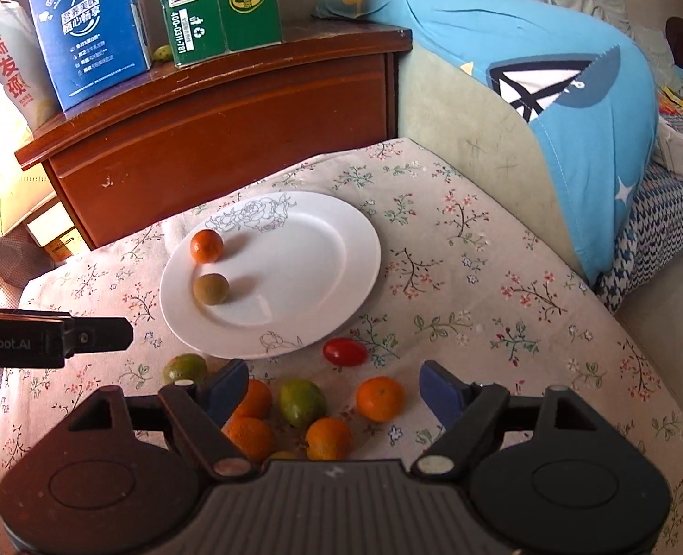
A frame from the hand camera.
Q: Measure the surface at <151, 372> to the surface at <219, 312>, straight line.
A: The actual distance between the surface at <151, 372> and the surface at <219, 312> is close to 7.9cm.
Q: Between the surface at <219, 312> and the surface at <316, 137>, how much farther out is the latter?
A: Seen from the camera, the surface at <316, 137> lies further off than the surface at <219, 312> by about 14.3cm.
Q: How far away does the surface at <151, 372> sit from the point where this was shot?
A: The surface at <151, 372> appears at a camera distance of 24.5cm.
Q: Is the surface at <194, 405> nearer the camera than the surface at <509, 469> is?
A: No
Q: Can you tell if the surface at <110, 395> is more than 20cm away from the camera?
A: No
